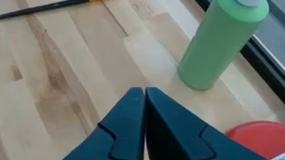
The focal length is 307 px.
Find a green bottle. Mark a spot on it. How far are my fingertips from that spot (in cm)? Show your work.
Where the fingertips would meet: at (150, 103), depth: about 10.9 cm
Green bottle: at (220, 34), depth: about 29.1 cm
Forward = object depth - fingertip depth = 29.1 - 10.9 = 18.2 cm
Right of the fingertips: about 8.4 cm
Down from the fingertips: about -3.5 cm
Distance = sqrt(forward^2 + right^2 + down^2) = sqrt(18.2^2 + 8.4^2 + (-3.5)^2) = 20.3 cm
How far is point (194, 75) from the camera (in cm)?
35.8
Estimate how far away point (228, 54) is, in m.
0.313
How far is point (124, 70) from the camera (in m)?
0.379
